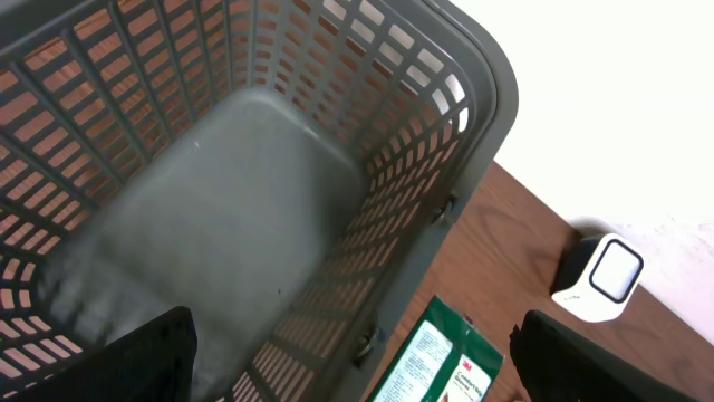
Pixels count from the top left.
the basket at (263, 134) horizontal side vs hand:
left
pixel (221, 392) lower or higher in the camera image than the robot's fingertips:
lower
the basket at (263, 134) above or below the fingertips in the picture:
above
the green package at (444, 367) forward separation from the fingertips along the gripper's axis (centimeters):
26.5
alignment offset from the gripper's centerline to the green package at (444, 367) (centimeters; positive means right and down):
(+11.3, +34.0)
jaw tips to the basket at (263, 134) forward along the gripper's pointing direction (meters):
0.409
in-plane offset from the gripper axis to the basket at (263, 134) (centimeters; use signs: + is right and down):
(-13.0, +6.2)
